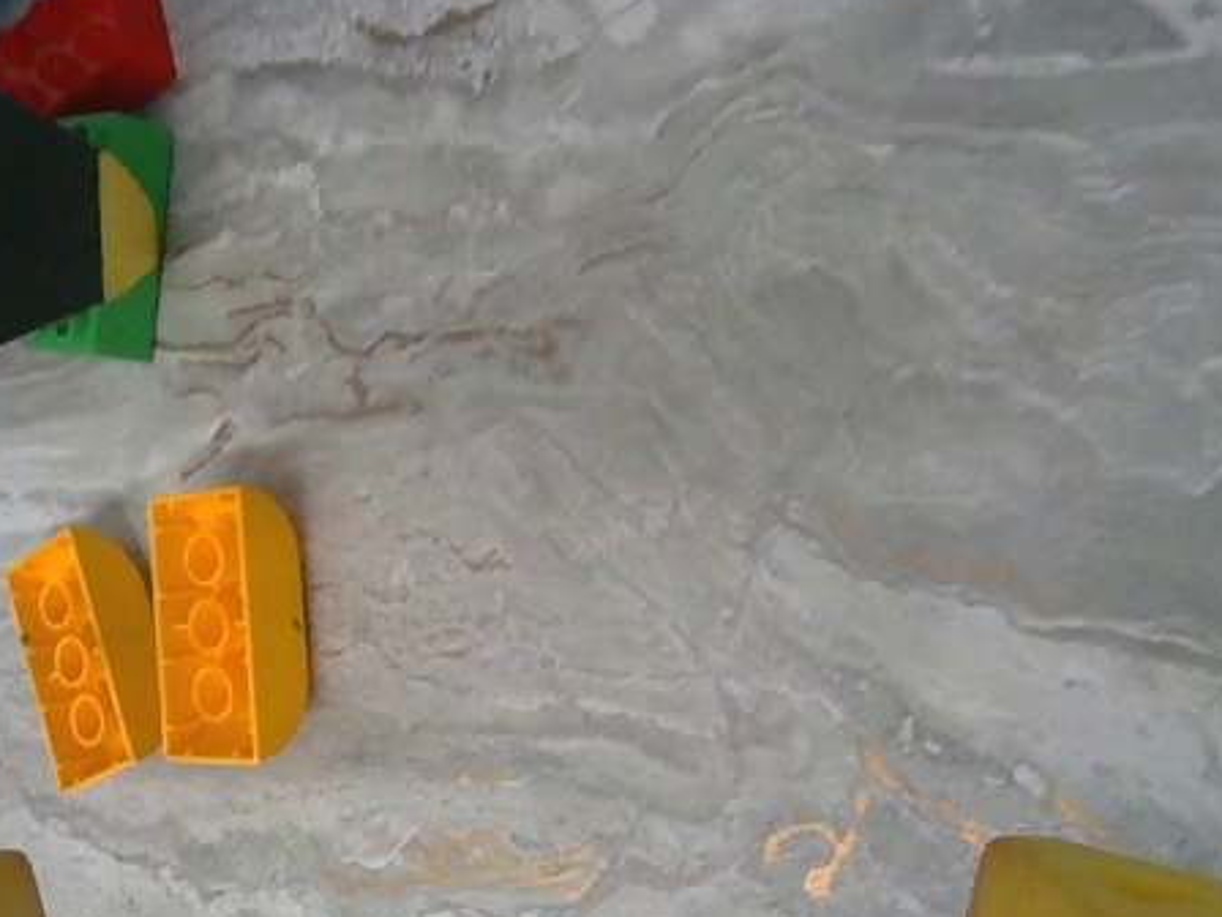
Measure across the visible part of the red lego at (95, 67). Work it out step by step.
Real size ~ 3.7 cm
Opposite edges: (39, 2), (131, 110)
Size in pixels = sqrt((131 - 39)**2 + (110 - 2)**2) = 142 px
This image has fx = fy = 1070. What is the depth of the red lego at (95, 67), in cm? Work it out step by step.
Distance = focal length * real size / size in pixels = 1070 * 3.7 / 142 = 27.9 cm
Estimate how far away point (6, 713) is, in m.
0.33
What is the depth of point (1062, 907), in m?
0.08
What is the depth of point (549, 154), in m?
0.23
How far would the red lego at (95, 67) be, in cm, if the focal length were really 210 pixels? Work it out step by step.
Distance = focal length * real size / size in pixels = 210 * 3.7 / 142 = 5.5 cm
